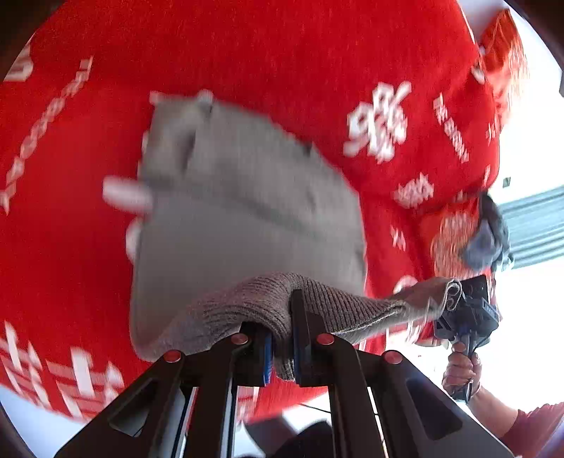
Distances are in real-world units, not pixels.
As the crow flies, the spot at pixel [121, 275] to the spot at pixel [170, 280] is 58mm.
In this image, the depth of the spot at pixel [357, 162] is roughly 503mm.
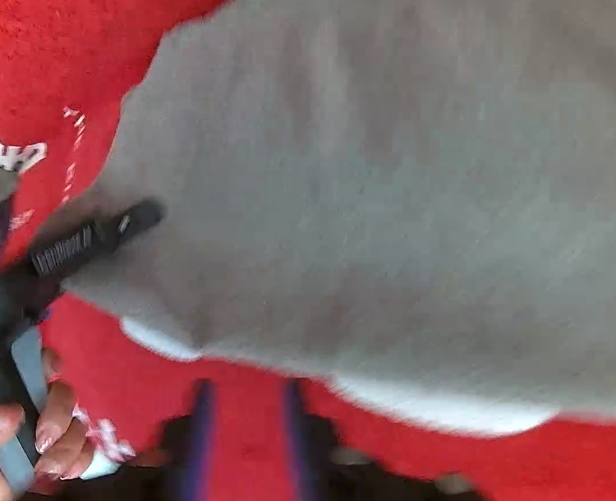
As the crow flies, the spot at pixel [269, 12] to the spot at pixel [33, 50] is 265mm.
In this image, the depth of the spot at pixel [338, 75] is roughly 198mm.
